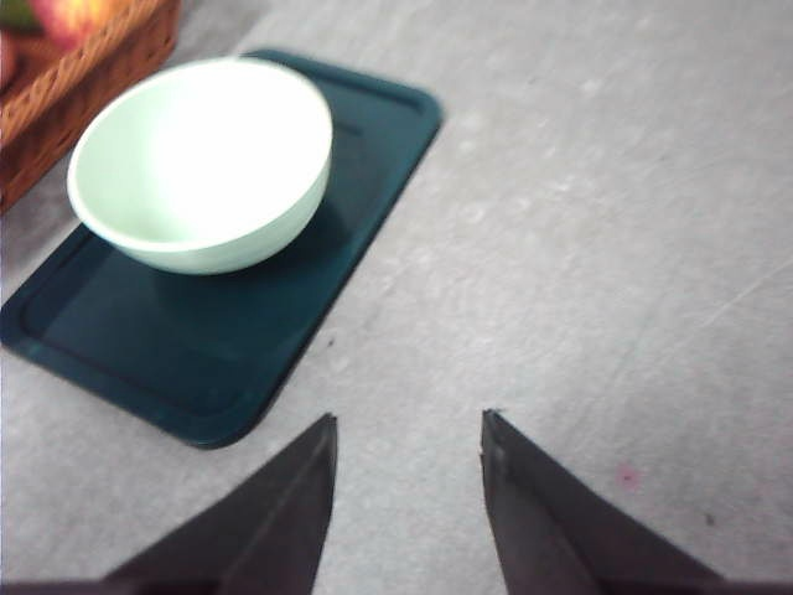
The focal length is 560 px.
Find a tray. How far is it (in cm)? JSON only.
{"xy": [193, 353], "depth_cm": 29.3}
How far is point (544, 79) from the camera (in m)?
0.399
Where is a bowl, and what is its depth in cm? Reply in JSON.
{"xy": [200, 172], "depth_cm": 34.0}
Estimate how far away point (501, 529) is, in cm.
10.5
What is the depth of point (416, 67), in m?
0.412
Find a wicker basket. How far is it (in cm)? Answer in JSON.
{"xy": [45, 114], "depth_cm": 33.8}
